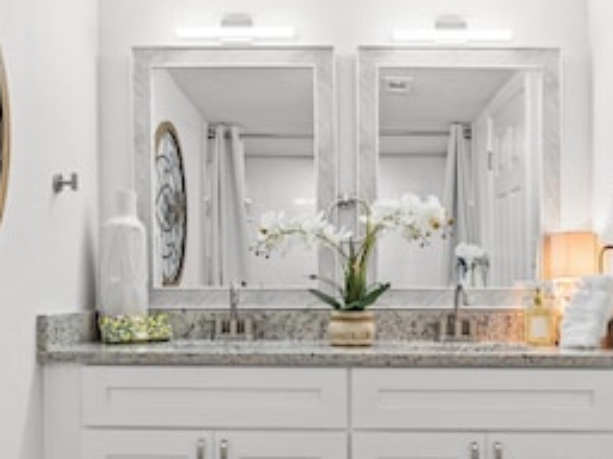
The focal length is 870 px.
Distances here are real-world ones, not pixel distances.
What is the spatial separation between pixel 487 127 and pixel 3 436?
1957mm

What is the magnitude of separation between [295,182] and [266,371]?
859mm

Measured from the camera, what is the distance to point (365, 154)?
3182 mm

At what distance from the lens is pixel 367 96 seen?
3.19 meters

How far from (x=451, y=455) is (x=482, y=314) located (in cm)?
71

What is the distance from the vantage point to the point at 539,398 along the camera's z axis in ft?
8.26

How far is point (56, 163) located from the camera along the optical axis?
8.84 ft

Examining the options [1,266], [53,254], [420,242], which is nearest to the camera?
[1,266]

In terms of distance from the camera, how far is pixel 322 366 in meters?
2.56

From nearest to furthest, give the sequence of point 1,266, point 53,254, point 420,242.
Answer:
point 1,266
point 53,254
point 420,242

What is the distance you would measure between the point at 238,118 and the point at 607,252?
1403mm

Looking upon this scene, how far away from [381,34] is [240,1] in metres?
0.53

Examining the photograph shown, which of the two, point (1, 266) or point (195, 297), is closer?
point (1, 266)

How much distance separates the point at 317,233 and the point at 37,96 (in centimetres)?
101

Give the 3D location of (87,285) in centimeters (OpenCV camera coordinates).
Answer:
(-75, 20, 301)

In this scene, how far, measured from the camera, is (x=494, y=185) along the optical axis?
3166mm

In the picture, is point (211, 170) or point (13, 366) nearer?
point (13, 366)

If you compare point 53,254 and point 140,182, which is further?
point 140,182

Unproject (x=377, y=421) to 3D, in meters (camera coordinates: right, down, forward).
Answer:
(0.21, 0.57, 2.54)

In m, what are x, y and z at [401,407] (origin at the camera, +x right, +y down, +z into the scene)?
(0.28, 0.53, 2.54)

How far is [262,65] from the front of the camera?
10.5ft

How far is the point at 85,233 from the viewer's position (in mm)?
2994

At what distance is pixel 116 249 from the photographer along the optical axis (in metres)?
2.97
